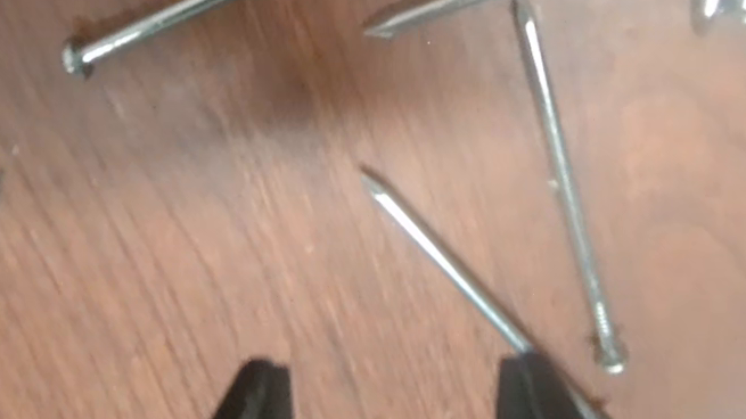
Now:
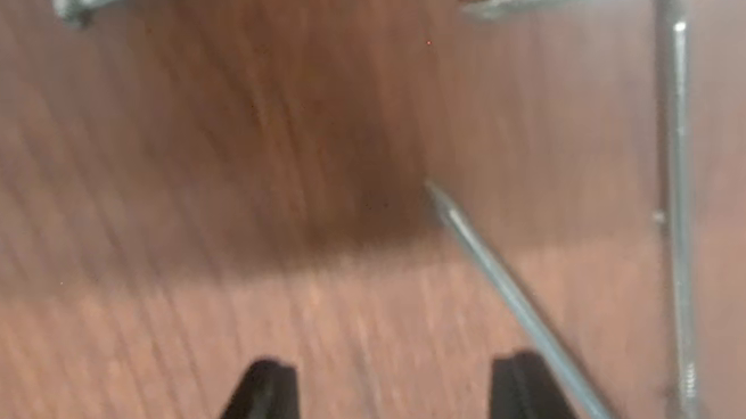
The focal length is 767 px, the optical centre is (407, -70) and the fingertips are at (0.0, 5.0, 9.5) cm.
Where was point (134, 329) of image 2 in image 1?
[149, 326]
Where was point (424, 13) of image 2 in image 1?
[337, 39]
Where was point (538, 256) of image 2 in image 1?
[463, 228]
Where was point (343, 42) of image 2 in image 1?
[280, 69]
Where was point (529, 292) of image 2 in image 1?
[462, 261]
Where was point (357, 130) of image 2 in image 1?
[301, 138]
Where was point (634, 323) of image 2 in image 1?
[554, 279]
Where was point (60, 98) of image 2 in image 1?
[75, 138]
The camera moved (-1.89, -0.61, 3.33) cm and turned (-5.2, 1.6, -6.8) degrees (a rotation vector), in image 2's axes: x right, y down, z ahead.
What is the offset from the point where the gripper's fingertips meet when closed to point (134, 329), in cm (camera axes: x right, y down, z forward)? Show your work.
In image 1: (149, 326)
Lens distortion: small
Without the rotation = (149, 326) rotated by (5.2, -1.6, 6.8) degrees = (96, 212)
Disparity in y = 212 - 329 = -117 px
Pixels from centre = 212 - (-70) = 282 px
Depth = (focal length * move down - pixels from centre * move ahead) / disparity = (767 * (-0.61) - 282 * 3.33) / (-117) = (-467.87 - 939.06) / (-117) = -1406.93 / (-117) = 12.0 cm
Right of the camera ≈ -4.3 cm
Down from the camera ≈ 5.9 cm
Offset = (right, down, depth) - fingertips = (-4.3, 5.9, 12.0) - (0.0, 5.0, 9.5) = (-4.3, 0.9, 2.5) cm
If I closed now, would that point be between the fingertips? no
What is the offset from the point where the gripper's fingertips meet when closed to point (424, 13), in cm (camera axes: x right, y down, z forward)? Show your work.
In image 1: (337, 39)
Lens distortion: small
Without the rotation = (337, 39) rotated by (5.2, -1.6, 6.8) degrees = (308, -41)
Disparity in x = 308 - 424 = -116 px
Pixels from centre = 308 - 407 = -99 px
Depth = (focal length * move right - pixels from centre * move ahead) / disparity = (767 * (-1.89) - (-99) * 3.33) / (-116) = (-1449.63 - (-329.67)) / (-116) = -1119.96 / (-116) = 9.7 cm
Right of the camera = (x - centre x) * depth / focal length = (424 - 407) * 9.7 / 767 = 0.2 cm
Down from the camera = (y - centre y) * depth / focal length = (13 - (-70)) * 9.7 / 767 = 1.0 cm
Offset = (right, down, depth) - fingertips = (0.2, 1.0, 9.7) - (0.0, 5.0, 9.5) = (0.2, -4.0, 0.2) cm
If I closed now, would that point be between the fingertips? no
